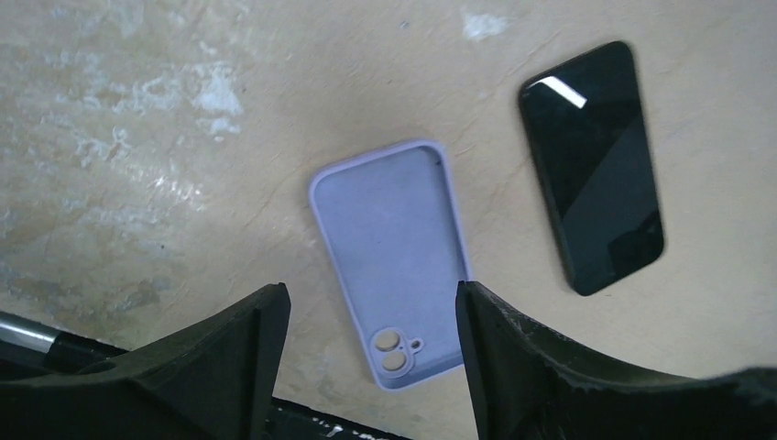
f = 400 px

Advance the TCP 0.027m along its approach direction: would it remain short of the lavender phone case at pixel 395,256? yes
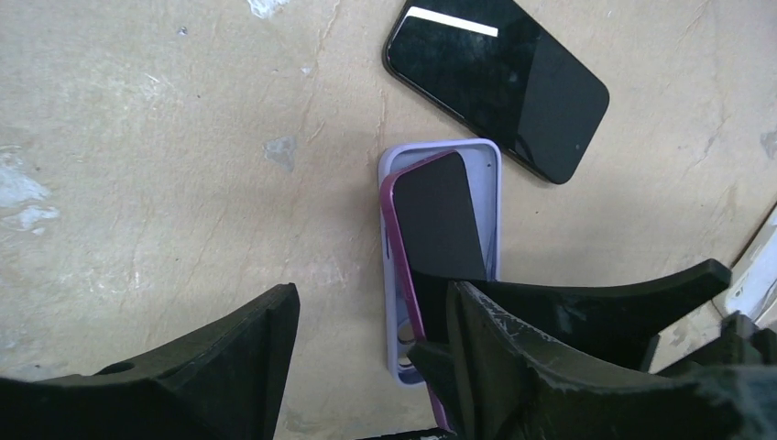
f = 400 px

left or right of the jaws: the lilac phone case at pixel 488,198 right
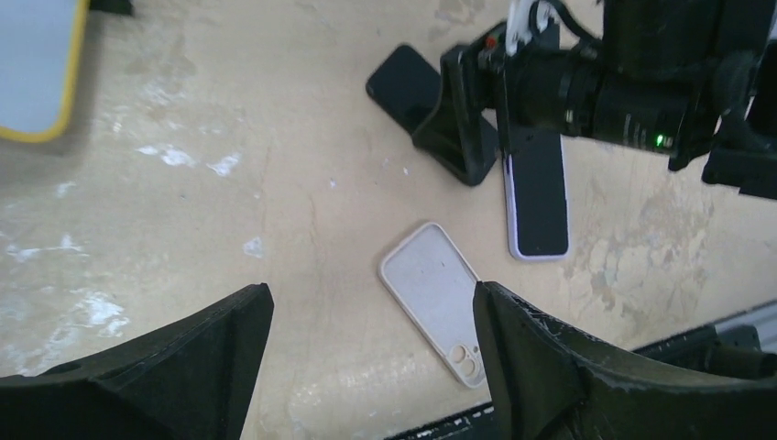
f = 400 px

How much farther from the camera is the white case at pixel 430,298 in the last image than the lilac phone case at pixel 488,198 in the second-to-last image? 0.120m
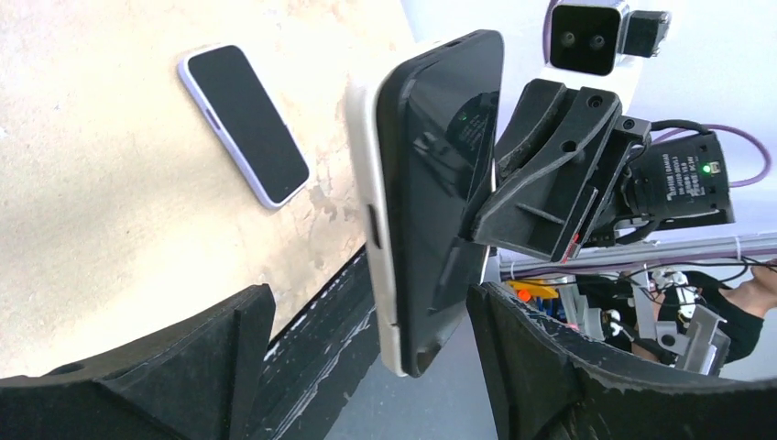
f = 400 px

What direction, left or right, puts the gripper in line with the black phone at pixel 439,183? right
